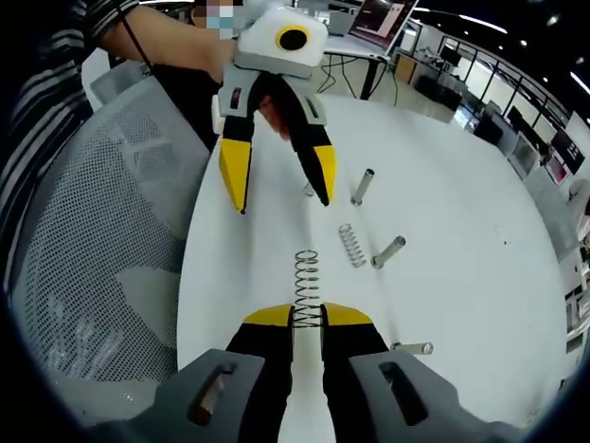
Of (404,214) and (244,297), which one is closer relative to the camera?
(244,297)

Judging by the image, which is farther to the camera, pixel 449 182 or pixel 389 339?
pixel 449 182

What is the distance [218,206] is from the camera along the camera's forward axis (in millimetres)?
247

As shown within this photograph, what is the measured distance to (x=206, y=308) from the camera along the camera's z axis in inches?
6.96

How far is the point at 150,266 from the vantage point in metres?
0.18

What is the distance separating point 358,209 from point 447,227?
0.16 m

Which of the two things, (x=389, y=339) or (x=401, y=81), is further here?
(x=401, y=81)

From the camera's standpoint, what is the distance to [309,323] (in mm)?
109

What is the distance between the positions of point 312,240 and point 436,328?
19.4cm

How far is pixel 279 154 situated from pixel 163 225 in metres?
0.21

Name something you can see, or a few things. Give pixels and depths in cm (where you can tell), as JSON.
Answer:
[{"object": "held spring", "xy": [307, 283], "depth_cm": 20.2}, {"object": "mesh chair", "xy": [95, 212]}]

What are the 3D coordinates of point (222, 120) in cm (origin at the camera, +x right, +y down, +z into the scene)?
(-5.3, -7.1, 12.4)

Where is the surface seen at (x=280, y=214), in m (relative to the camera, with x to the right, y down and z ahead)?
(-0.017, -0.008, 0.247)

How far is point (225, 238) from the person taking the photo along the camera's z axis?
8.76 inches

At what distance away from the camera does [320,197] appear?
15.4 centimetres

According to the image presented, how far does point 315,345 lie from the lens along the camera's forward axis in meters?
0.17

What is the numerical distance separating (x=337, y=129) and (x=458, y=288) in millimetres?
361

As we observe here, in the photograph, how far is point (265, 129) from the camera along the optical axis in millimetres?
352
